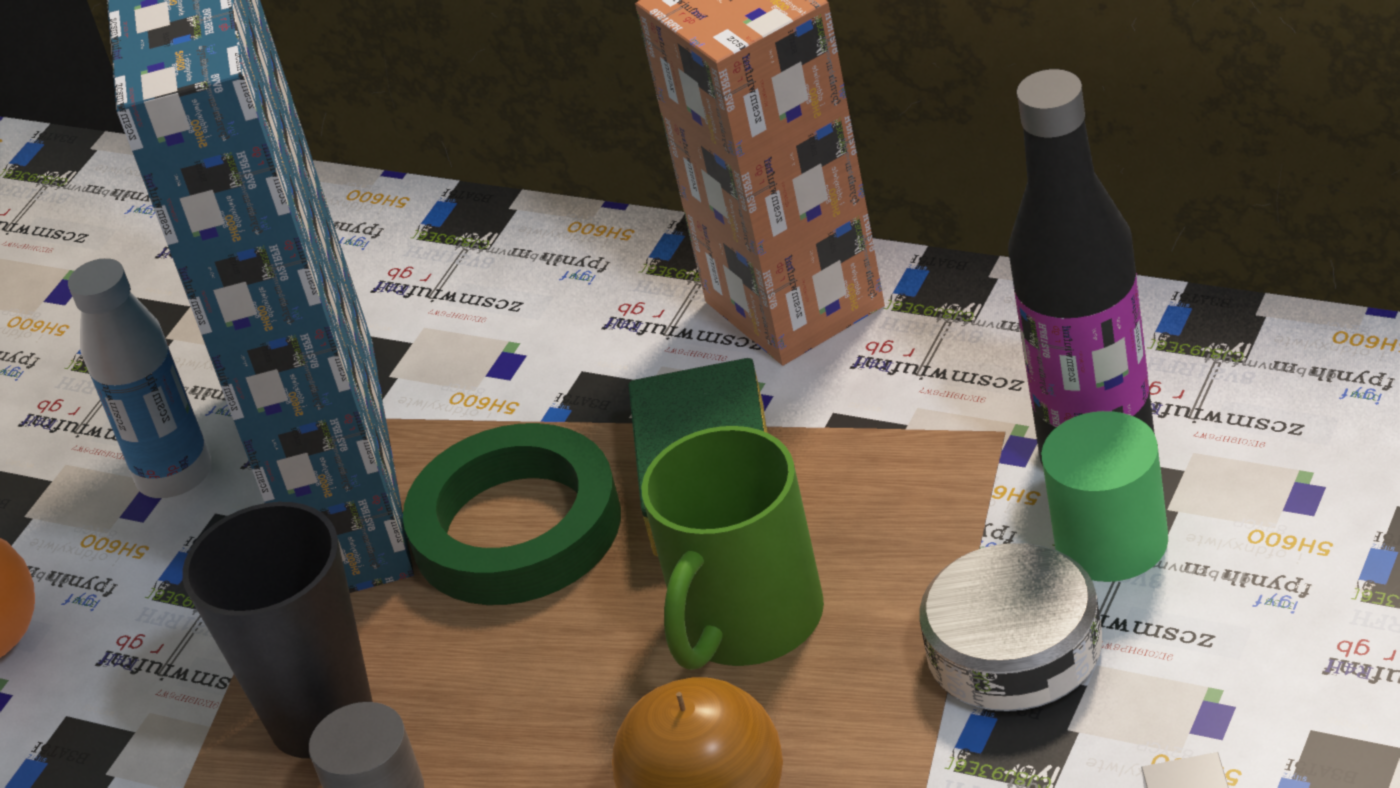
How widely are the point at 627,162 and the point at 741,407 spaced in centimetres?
44.7

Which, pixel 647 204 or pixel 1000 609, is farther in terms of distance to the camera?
pixel 647 204

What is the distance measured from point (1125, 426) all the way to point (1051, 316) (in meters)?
0.066

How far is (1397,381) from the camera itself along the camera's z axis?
1611mm

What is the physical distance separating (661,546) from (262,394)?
0.692 feet

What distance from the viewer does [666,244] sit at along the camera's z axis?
1806 mm

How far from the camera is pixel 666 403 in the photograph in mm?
1647

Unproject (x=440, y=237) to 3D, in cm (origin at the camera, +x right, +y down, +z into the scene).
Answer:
(-15.3, -9.2, 185.0)

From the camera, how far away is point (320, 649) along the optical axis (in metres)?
1.499

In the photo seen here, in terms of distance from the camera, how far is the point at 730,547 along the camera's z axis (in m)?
1.490

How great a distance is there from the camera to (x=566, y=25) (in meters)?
1.984

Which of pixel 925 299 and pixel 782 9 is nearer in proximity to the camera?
pixel 782 9

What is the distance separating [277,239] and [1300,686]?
20.66 inches

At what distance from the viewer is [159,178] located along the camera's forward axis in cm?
144.9

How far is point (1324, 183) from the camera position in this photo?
181.6 centimetres

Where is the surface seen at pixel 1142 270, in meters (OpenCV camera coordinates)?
(0.271, -0.076, 1.921)

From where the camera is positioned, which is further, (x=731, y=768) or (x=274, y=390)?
(x=274, y=390)
